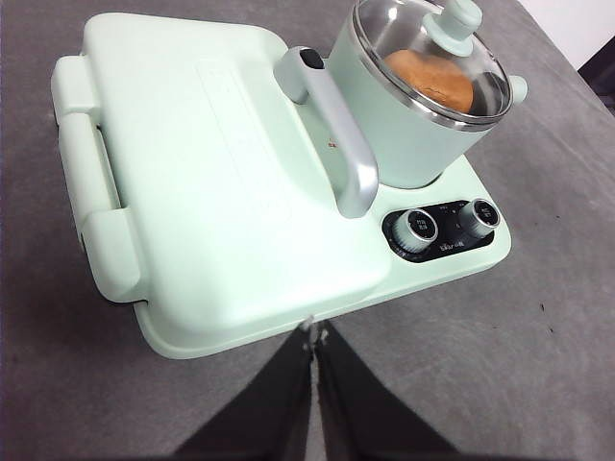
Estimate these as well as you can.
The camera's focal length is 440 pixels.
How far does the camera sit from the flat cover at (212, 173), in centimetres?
28.6 cm
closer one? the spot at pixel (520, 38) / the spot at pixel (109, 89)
the spot at pixel (109, 89)
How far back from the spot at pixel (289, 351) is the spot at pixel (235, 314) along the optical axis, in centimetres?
14.7 cm
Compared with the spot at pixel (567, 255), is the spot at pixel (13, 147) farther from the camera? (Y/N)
N
